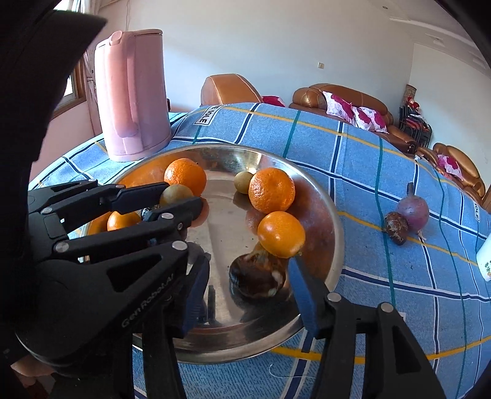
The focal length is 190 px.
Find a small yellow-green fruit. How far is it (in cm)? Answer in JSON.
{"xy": [243, 182], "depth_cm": 20.9}
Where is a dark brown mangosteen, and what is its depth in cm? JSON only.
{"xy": [256, 279], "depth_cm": 12.0}
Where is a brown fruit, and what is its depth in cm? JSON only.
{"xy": [396, 227], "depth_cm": 16.3}
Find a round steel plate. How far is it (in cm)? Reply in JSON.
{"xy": [325, 214], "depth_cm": 16.0}
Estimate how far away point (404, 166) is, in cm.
22.8
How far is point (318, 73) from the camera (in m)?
2.01
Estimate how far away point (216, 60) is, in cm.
166.6
